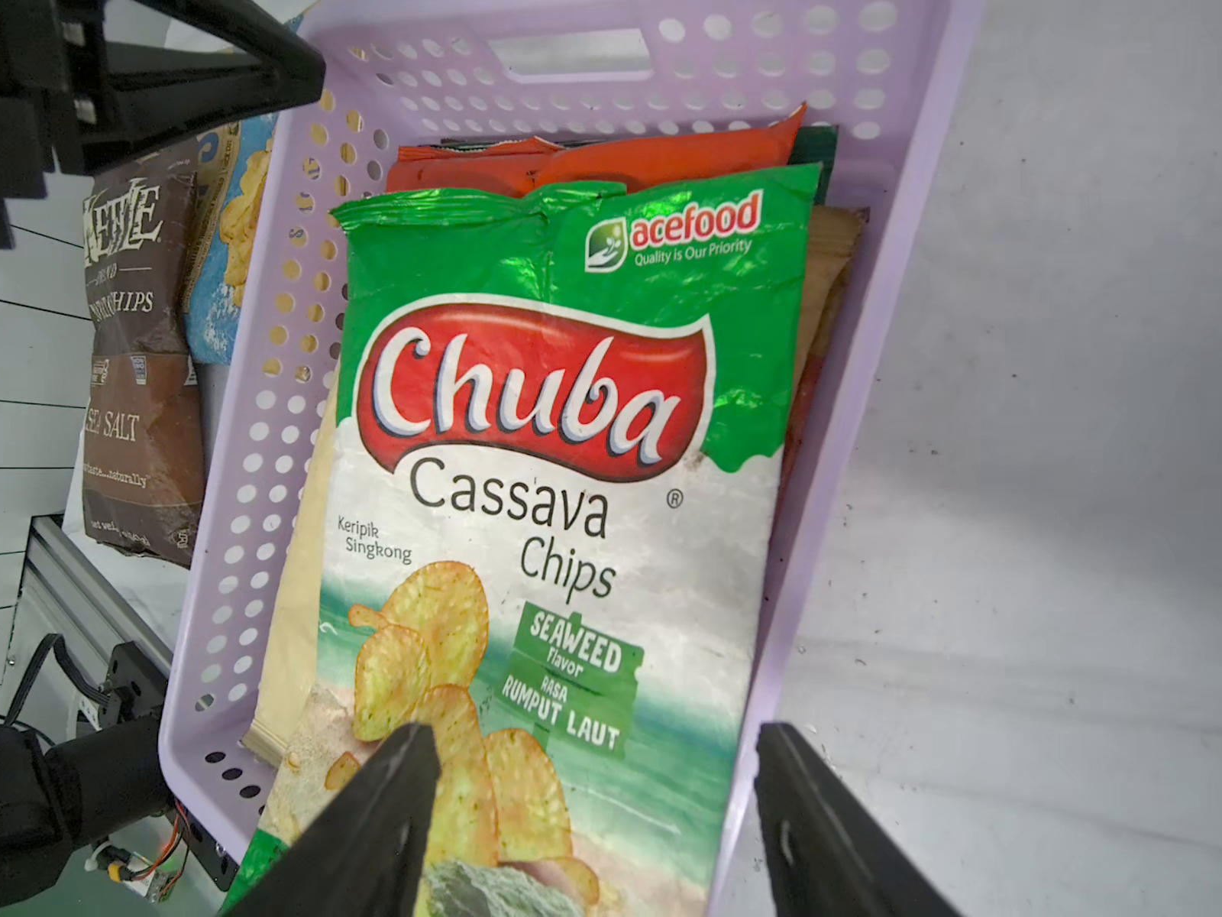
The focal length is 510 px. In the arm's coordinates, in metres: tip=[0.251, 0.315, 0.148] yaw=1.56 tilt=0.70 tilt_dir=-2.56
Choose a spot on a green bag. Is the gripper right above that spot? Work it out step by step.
Green bag: pixel (570, 329)
Going straight down, the gripper lands at: (689, 662)
Gap right in the image ≈ -0.038 m
Gap up in the image ≈ 0.099 m
Image right, in the arm's axes = (cos(yaw), sin(yaw)) = (cos(1.56), sin(1.56)) = (0.011, 1.000)
Image up, in the arm's axes = (-sin(yaw), cos(yaw)) = (-1.000, 0.011)
Move = gap right × image right + gap up × image up = -0.038 × (0.011, 1.000) + 0.099 × (-1.000, 0.011) = (-0.099, -0.037) m
New position = tip + move = (0.251, 0.315) + (-0.099, -0.037) = (0.152, 0.278) m
Distance to move = √((-0.099)² + (-0.037)²) = 0.106 m
Lined up (within 0.02 m)? 0.106 ≥ 0.02, so no
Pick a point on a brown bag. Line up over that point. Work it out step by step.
Brown bag: pixel (143, 418)
Going straight down, the gripper lands at: (689, 662)
Gap right in the image ≈ -0.394 m
Gap up in the image ≈ 0.100 m
Image right, in the arm's axes = (cos(yaw), sin(yaw)) = (cos(1.56), sin(1.56)) = (0.011, 1.000)
Image up, in the arm's axes = (-sin(yaw), cos(yaw)) = (-1.000, 0.011)
Move = gap right × image right + gap up × image up = -0.394 × (0.011, 1.000) + 0.100 × (-1.000, 0.011) = (-0.104, -0.393) m
New position = tip + move = (0.251, 0.315) + (-0.104, -0.393) = (0.147, -0.078) m
Distance to move = √((-0.104)² + (-0.393)²) = 0.407 m
Lined up to begin with (within 0.02 m)? 0.407 ≥ 0.02, so no
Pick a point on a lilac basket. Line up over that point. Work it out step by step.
Lilac basket: pixel (418, 84)
Going straight down, the gripper lands at: (689, 662)
Gap right in the image ≈ -0.127 m
Gap up in the image ≈ 0.225 m
Image right, in the arm's axes = (cos(yaw), sin(yaw)) = (cos(1.56), sin(1.56)) = (0.011, 1.000)
Image up, in the arm's axes = (-sin(yaw), cos(yaw)) = (-1.000, 0.011)
Move = gap right × image right + gap up × image up = -0.127 × (0.011, 1.000) + 0.225 × (-1.000, 0.011) = (-0.226, -0.125) m
New position = tip + move = (0.251, 0.315) + (-0.226, -0.125) = (0.025, 0.190) m
Distance to move = √((-0.226)² + (-0.125)²) = 0.258 m
Lined up to begin with (within 0.02 m)? 0.258 ≥ 0.02, so no
